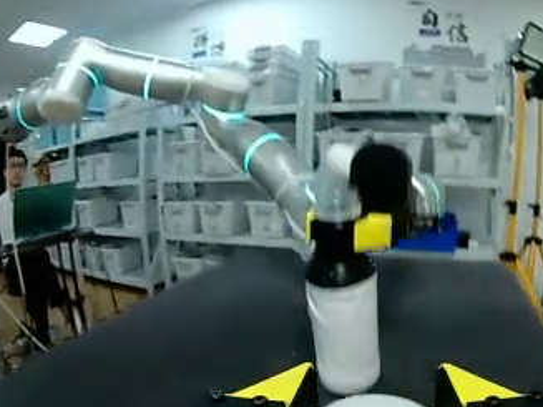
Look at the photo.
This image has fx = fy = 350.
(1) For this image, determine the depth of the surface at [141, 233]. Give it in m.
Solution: 2.50
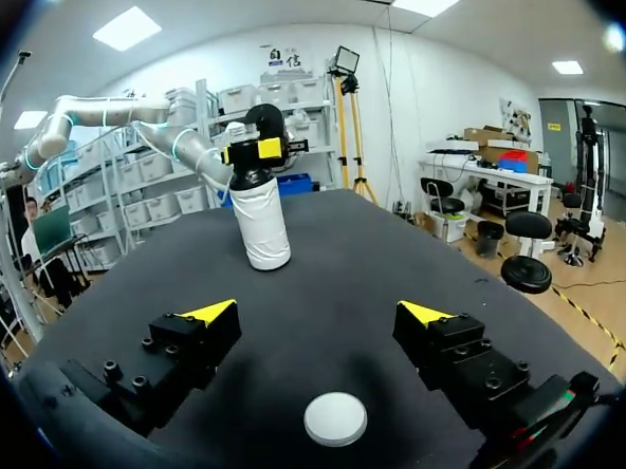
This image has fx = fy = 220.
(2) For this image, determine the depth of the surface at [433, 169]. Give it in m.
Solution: 2.11
